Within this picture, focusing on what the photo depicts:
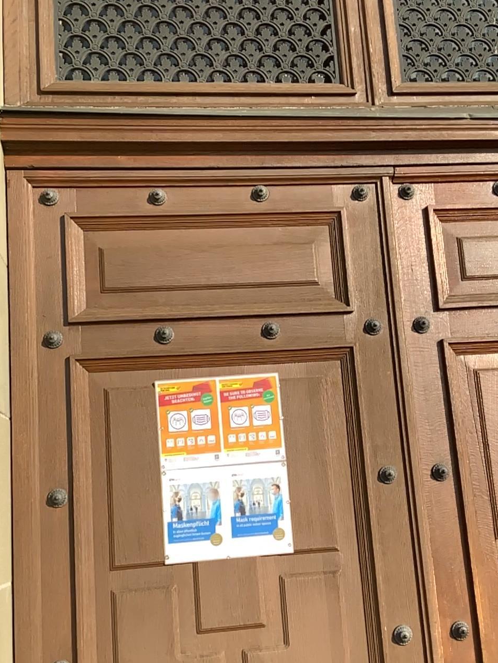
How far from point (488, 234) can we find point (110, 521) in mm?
1688

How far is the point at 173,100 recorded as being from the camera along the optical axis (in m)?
2.94

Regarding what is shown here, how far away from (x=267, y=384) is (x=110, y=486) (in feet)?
2.04

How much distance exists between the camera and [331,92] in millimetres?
3076

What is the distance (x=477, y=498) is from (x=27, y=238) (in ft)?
5.79

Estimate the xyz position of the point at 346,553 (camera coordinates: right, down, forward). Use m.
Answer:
(0.33, 0.74, 2.78)

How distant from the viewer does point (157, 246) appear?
2919mm

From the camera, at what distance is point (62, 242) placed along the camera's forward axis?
2.87 metres

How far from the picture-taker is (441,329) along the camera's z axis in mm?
2977

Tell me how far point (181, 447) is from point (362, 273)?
880 mm

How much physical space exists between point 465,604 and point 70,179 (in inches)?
77.3

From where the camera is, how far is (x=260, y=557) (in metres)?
2.74

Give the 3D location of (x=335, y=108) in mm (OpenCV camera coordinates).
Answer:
(312, -809, 3041)

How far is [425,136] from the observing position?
9.99ft

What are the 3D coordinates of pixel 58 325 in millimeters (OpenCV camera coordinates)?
(-634, -21, 2813)

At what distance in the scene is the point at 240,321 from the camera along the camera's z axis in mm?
2885

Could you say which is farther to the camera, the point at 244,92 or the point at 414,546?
the point at 244,92

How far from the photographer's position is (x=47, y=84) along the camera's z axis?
9.60ft

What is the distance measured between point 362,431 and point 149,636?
963mm
